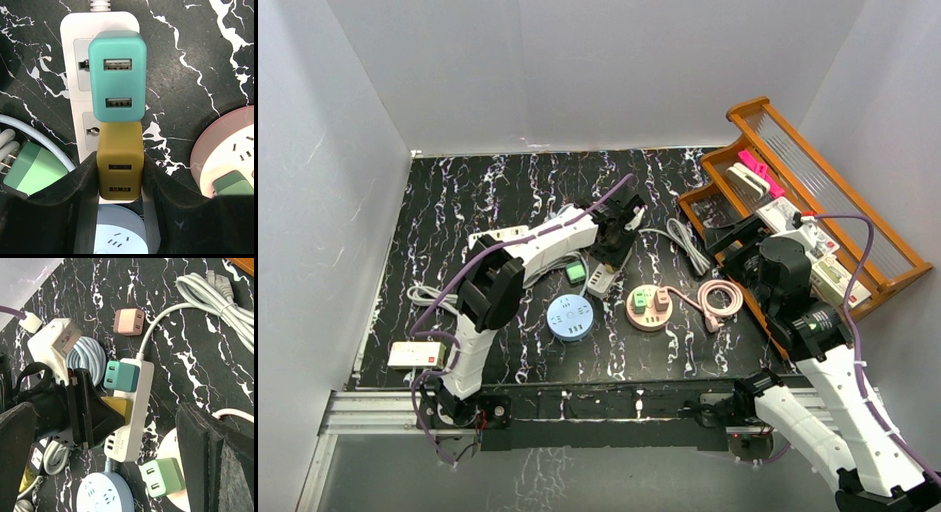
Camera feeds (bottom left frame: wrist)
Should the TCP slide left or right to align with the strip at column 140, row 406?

Right.

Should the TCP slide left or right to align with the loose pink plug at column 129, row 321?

Right.

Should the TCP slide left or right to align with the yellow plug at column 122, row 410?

Right.

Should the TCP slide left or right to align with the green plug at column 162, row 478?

Right.

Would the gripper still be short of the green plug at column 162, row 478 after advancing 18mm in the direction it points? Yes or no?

Yes.

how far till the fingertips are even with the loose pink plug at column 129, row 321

0.29m.

